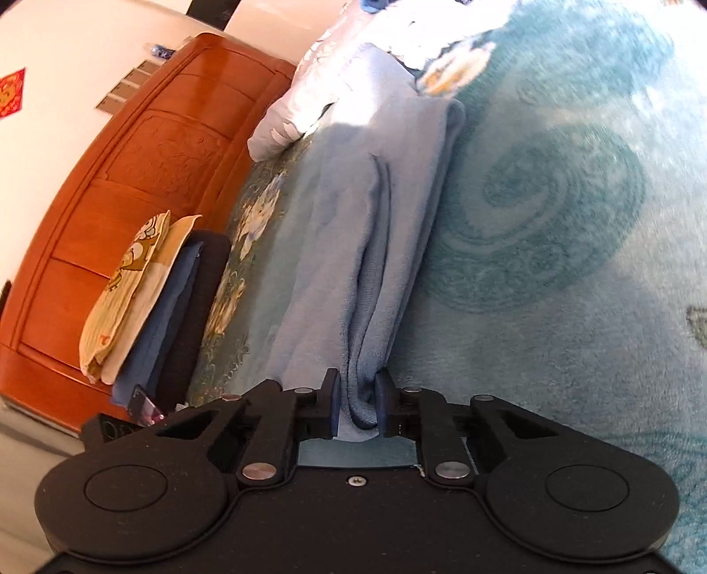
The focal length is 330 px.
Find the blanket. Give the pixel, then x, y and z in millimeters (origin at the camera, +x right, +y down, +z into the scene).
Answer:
[553,221], at (83, -32, 122)

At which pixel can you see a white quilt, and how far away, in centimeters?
(309, 88), 54.1 centimeters

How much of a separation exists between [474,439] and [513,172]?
0.137 meters

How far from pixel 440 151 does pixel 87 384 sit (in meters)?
0.932

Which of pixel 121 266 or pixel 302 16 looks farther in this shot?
pixel 302 16

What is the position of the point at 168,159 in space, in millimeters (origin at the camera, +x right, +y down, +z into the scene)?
(-638, -453, 900)

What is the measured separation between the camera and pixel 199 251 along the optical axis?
0.694m

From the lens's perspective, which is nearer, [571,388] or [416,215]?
[571,388]

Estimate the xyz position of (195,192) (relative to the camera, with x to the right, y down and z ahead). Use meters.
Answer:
(-0.529, -0.333, 0.938)

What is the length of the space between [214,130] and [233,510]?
50.53 inches

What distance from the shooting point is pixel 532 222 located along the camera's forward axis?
0.432 ft

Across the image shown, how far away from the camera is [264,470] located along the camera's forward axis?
5.5 cm

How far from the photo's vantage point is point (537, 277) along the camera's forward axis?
12.0cm

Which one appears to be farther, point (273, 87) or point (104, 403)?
point (273, 87)

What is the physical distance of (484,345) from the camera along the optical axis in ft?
0.428

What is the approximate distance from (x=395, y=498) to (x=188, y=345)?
2.281 feet

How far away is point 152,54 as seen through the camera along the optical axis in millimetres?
1067

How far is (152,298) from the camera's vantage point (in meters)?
0.577

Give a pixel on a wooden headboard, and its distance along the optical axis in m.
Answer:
[133, 177], 0.820 m

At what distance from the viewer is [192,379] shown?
1.977 feet
